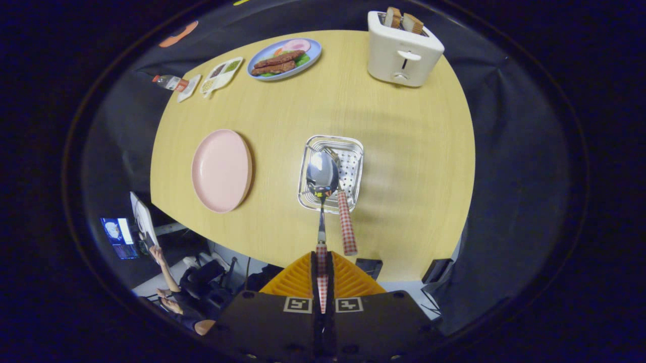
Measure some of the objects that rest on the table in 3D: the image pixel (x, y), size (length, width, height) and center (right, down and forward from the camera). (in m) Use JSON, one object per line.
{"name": "pink plate", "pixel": [222, 172], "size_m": [0.221, 0.217, 0.021], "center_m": [-0.263, -0.032, 0.342]}

